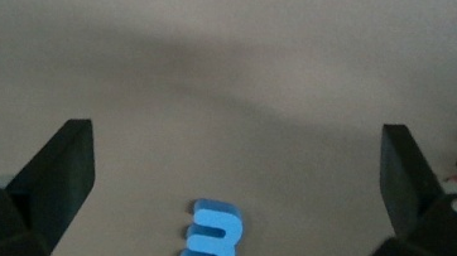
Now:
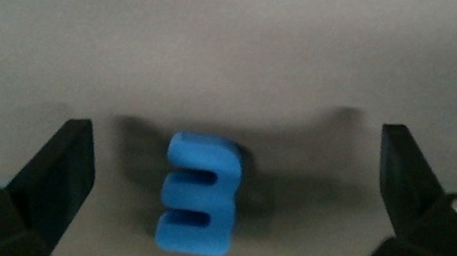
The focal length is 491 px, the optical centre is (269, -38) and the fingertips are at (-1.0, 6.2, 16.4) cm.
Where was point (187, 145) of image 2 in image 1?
[204, 211]
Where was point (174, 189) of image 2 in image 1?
[193, 239]
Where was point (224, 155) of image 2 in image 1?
[231, 218]
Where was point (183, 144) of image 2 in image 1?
[201, 210]
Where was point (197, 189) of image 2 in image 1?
[210, 240]
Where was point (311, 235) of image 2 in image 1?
out of view
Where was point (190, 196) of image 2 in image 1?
[204, 244]
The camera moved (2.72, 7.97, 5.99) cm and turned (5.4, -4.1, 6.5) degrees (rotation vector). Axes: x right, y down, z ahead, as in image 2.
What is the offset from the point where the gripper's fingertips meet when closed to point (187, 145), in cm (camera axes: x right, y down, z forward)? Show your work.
In image 1: (204, 211)
Lens distortion: small
With the camera's turn undone = (204, 211) rotated by (-5.4, 4.1, -6.5) degrees = (269, 275)
Disparity in y = 275 − 145 = 130 px
Pixels from centre = 275 − (-38) = 313 px
Depth = (focal length × move down − pixels from centre × move ahead) / disparity = (491 × 7.97 − 313 × 5.99) / 130 = (3913.27 − 1874.87) / 130 = 2038.4 / 130 = 15.7 cm
Right of the camera = (x − centre x) × depth / focal length = (187 − 269) × 15.7 / 491 = -2.6 cm
Down from the camera = (y − centre y) × depth / focal length = (145 − (-38)) × 15.7 / 491 = 5.9 cm
Offset = (right, down, depth) − fingertips = (-2.6, 5.9, 15.7) − (-1.0, 6.2, 16.4) = (-1.6, -0.3, -0.7) cm
Would closing now pinch that exact spot? yes
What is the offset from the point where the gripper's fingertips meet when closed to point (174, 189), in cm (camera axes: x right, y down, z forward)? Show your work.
In image 1: (193, 239)
Lens distortion: small
With the camera's turn undone = (193, 239) rotated by (-5.4, 4.1, -6.5) degrees = (261, 307)
Disparity in y = 307 − 189 = 118 px
Pixels from centre = 307 − (-38) = 345 px
Depth = (focal length × move down − pixels from centre × move ahead) / disparity = (491 × 7.97 − 345 × 5.99) / 118 = (3913.27 − 2066.55) / 118 = 1846.72 / 118 = 15.7 cm
Right of the camera = (x − centre x) × depth / focal length = (174 − 269) × 15.7 / 491 = -3.0 cm
Down from the camera = (y − centre y) × depth / focal length = (189 − (-38)) × 15.7 / 491 = 7.3 cm
Offset = (right, down, depth) − fingertips = (-3.0, 7.3, 15.7) − (-1.0, 6.2, 16.4) = (-2.0, 1.1, -0.7) cm
Would closing now pinch that exact spot? maybe
